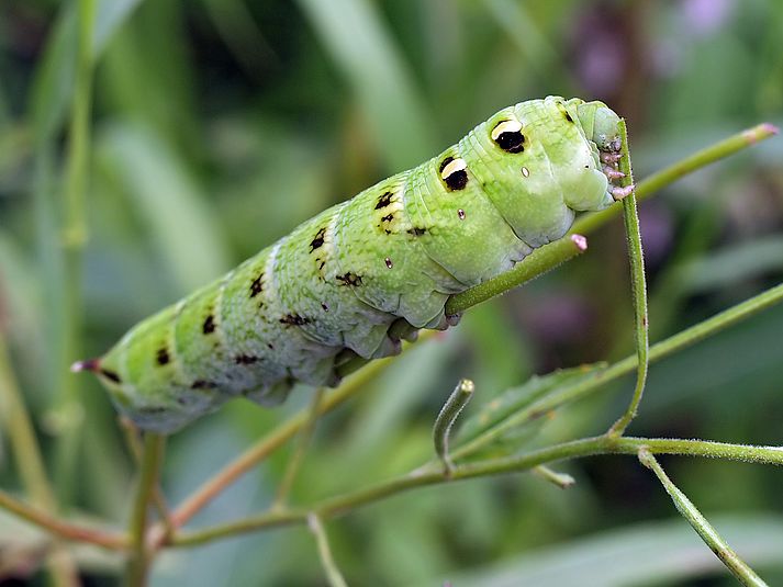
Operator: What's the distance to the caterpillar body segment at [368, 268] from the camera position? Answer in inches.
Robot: 6.6 inches.
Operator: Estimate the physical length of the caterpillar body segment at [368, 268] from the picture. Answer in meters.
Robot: 0.068 meters.
